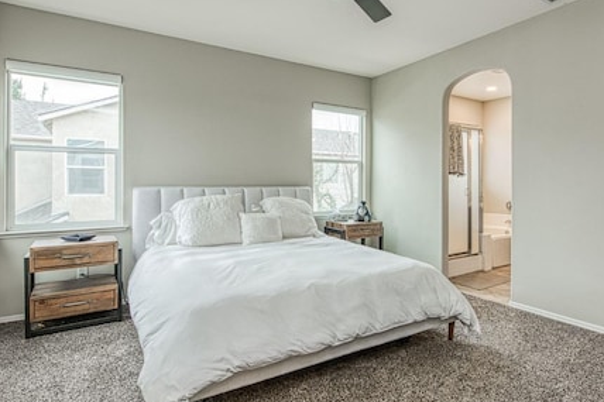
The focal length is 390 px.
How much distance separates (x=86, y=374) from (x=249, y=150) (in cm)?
269

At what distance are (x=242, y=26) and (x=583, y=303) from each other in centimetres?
396

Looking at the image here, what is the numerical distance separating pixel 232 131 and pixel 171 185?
894 mm

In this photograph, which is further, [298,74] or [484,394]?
[298,74]

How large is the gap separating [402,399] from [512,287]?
2113 millimetres

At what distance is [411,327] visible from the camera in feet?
8.81

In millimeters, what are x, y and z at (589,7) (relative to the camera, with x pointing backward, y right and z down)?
(-2868, 2358, -1586)

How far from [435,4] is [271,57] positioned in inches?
84.8

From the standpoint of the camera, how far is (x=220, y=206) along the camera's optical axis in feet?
12.5

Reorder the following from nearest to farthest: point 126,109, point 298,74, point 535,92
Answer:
point 535,92 < point 126,109 < point 298,74

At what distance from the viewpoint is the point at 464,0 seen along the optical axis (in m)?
3.01

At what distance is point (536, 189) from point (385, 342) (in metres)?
2.06

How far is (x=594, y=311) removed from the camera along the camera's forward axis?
2991mm

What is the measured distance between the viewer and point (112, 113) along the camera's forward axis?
3.99 meters

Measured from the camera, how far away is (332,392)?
228 centimetres

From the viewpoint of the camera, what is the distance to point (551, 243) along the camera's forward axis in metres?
3.29

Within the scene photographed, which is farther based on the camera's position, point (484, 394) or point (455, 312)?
point (455, 312)

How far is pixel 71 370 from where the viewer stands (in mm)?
2696

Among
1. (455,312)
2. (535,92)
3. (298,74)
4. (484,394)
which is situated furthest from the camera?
(298,74)

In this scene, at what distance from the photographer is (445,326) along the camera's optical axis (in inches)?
123

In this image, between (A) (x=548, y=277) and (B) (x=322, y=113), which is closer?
(A) (x=548, y=277)

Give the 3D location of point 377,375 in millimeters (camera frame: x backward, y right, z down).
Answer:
(-2438, 487, 1090)

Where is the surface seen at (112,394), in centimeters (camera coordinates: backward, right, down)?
(-239, -107, 110)
